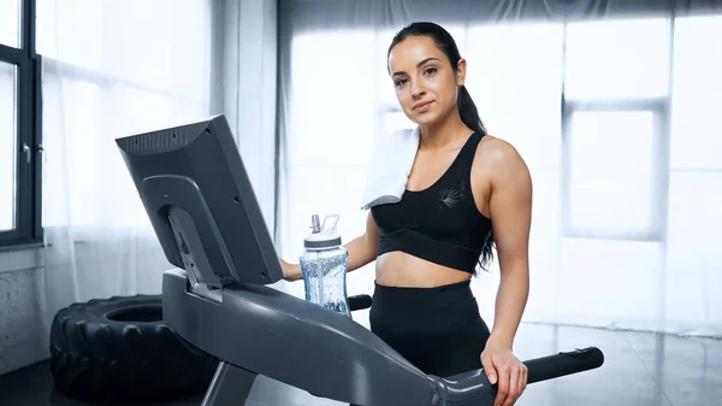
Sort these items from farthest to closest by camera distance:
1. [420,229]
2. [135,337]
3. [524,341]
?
[524,341] > [135,337] > [420,229]

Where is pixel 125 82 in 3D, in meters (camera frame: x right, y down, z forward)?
(-1.26, -0.65, 3.30)

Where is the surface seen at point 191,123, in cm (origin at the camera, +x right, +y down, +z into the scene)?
(-19, -9, 68)

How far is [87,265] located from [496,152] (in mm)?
2635

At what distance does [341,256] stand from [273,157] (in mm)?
3803

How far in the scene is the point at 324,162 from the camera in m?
4.72

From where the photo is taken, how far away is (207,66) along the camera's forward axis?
4.32 m

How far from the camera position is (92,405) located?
244 centimetres

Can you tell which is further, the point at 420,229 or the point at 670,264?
the point at 670,264

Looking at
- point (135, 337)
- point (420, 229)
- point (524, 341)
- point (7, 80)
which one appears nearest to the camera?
point (420, 229)

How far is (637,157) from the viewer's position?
4.17m

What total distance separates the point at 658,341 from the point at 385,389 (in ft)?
12.3

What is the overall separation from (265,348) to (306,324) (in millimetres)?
63

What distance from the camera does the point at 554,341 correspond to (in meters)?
3.79

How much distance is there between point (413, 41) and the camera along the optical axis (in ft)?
3.42

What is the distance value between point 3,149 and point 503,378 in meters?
2.74

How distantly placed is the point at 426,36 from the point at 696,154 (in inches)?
146

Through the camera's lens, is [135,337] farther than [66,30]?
No

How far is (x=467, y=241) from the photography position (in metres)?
1.07

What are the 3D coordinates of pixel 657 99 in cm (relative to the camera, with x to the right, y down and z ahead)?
(200, -70, 414)

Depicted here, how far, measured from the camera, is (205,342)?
807mm

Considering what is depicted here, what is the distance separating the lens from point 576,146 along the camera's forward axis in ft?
14.0
